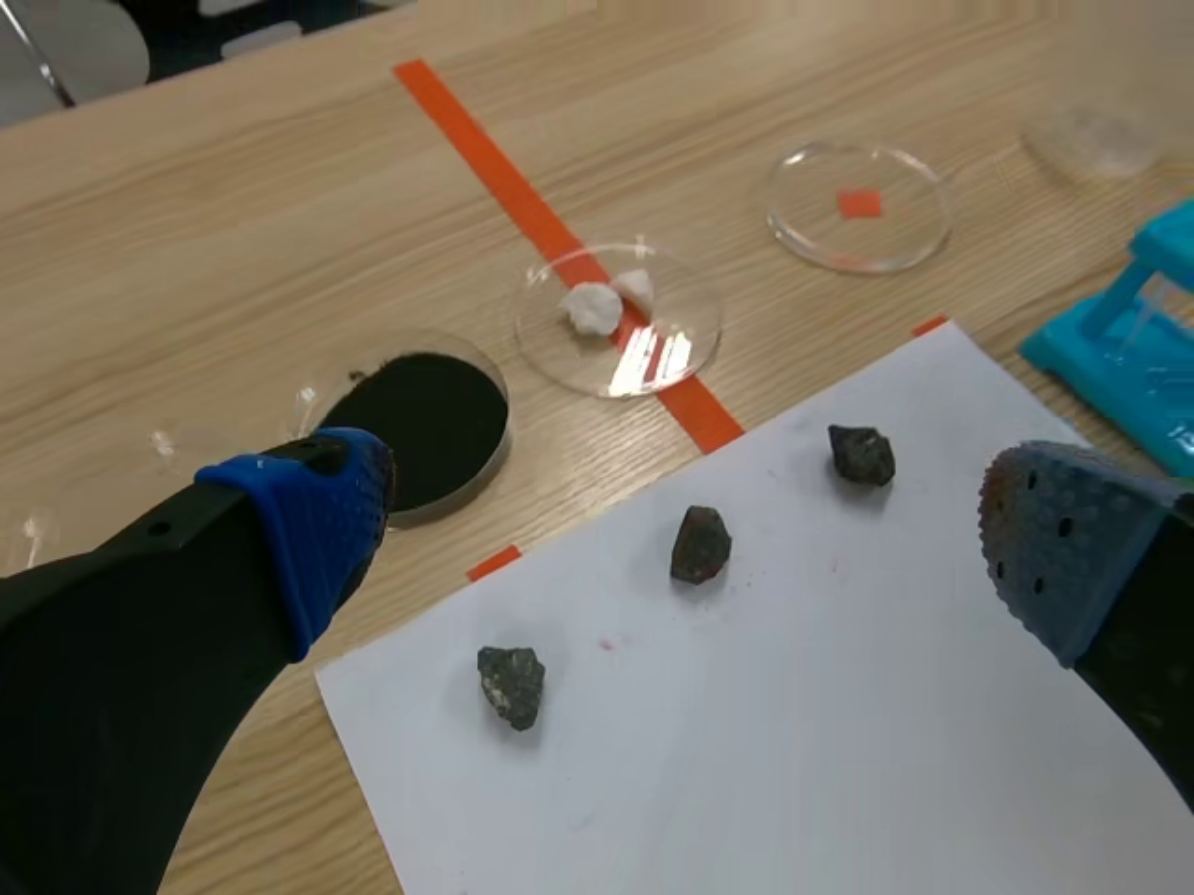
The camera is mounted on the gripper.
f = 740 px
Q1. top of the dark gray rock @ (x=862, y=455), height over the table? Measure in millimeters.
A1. 19 millimetres

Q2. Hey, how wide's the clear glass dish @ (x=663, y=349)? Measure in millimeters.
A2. 93 millimetres

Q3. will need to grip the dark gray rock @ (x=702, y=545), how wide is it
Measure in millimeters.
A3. 20 millimetres

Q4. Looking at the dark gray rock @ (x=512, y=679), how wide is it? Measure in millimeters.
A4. 19 millimetres

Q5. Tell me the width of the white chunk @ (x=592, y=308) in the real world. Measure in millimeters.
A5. 24 millimetres

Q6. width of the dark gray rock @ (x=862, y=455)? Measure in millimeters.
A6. 22 millimetres

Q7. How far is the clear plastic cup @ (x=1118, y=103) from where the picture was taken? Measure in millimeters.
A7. 353 millimetres

